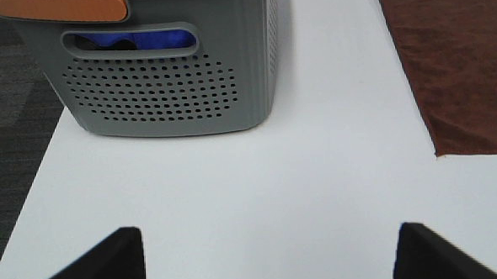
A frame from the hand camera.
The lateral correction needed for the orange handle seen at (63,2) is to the left.
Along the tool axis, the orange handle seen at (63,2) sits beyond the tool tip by 10.1 inches.
